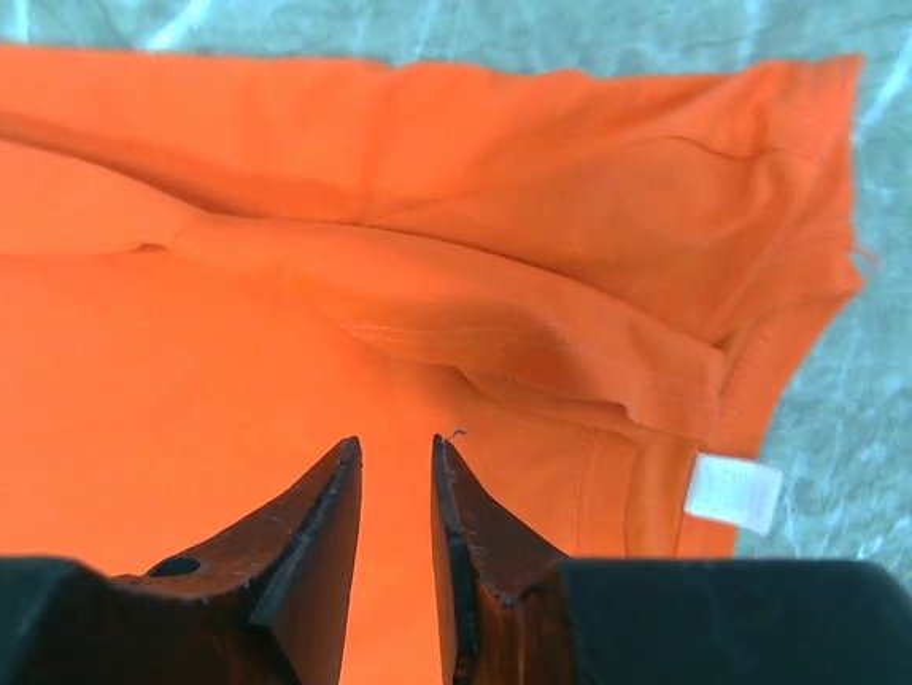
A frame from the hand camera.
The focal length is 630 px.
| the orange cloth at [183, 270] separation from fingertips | 0.09 m |
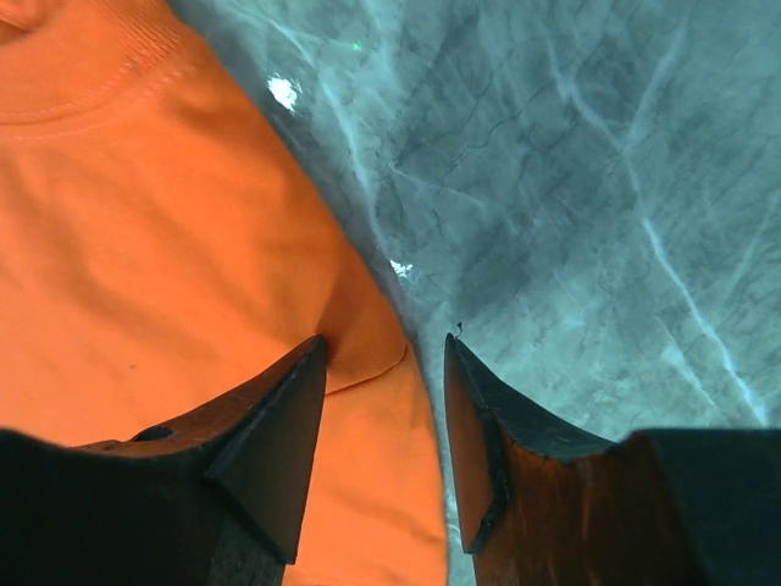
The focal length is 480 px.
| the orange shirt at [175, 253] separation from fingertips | 0.07 m |
